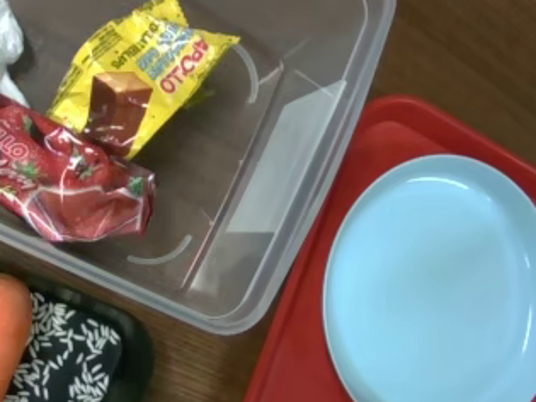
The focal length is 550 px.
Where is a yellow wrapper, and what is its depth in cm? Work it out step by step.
Pixel: (148, 57)
Opposite edges: (84, 135), (182, 16)
Span in the image = √((182 − 84)² + (135 − 16)²) = 154 px
Actual span ≈ 8.2 cm
Distance = focal length × actual span / span in the image = 550 × 8.2 / 154 = 29.3 cm
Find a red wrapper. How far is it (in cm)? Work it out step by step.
Pixel: (80, 193)
Opposite edges: (15, 212), (60, 127)
Span in the image = √((60 − 15)² + (212 − 127)²) = 96 px
Actual span ≈ 4.8 cm
Distance = focal length × actual span / span in the image = 550 × 4.8 / 96 = 27.5 cm
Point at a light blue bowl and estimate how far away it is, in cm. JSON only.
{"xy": [443, 276], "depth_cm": 37.1}
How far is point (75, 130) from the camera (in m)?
0.27
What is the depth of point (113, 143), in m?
0.28
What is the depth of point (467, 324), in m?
0.38
